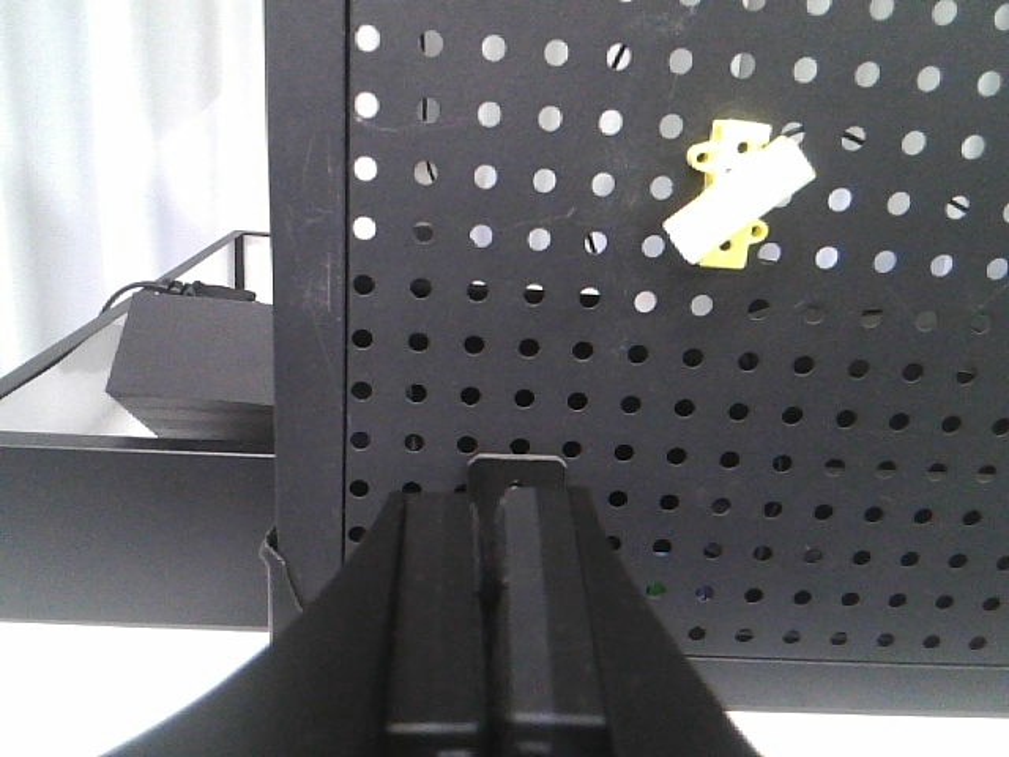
The white bar handle is approximately 0.5 inches in width.
At full length, the white bar handle measures close to 1.4 inches.
The distance between the lens and the black perforated metal panel is 8.2 inches.
The camera is separated from the white bar handle by 7.6 inches.
